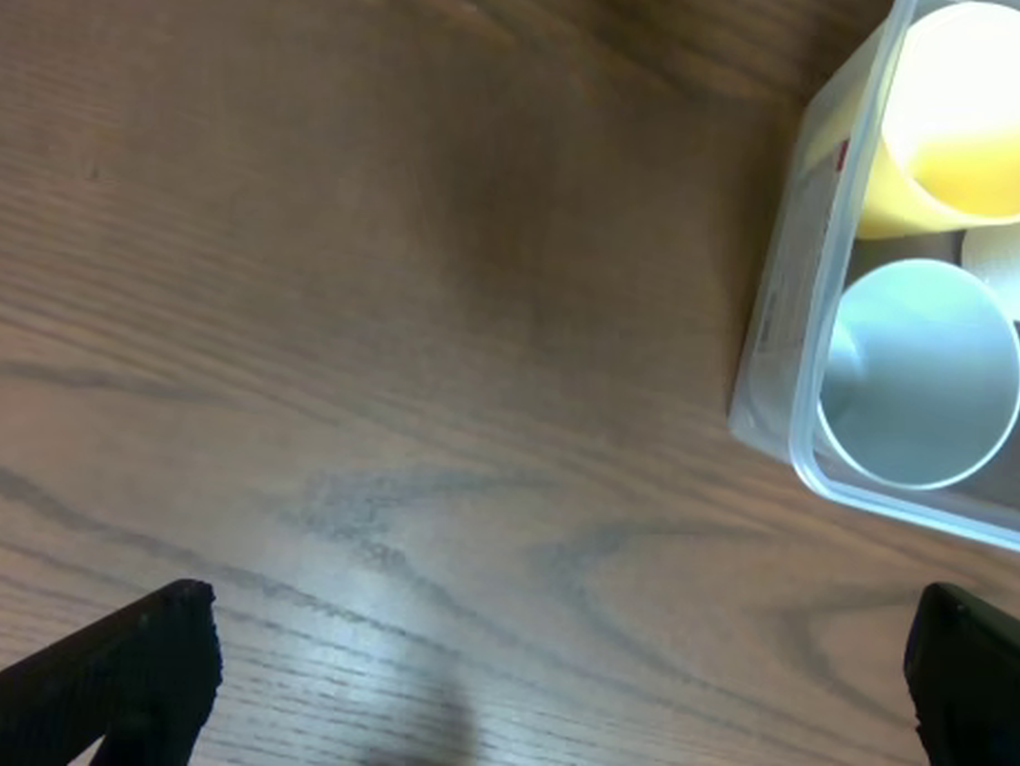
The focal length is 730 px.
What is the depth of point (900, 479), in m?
0.238
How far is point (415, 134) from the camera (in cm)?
31.1
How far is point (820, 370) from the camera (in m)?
0.228
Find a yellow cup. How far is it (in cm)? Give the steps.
Pixel: (985, 128)
Edges: (962, 228), (1013, 9)
Apparent size = √((1013 - 962)² + (228 - 9)²) = 225 px
True size ≈ 7.8 cm
Distance from the camera = focal length · true size / apparent size = 730 · 7.8 / 225 = 25.3 cm
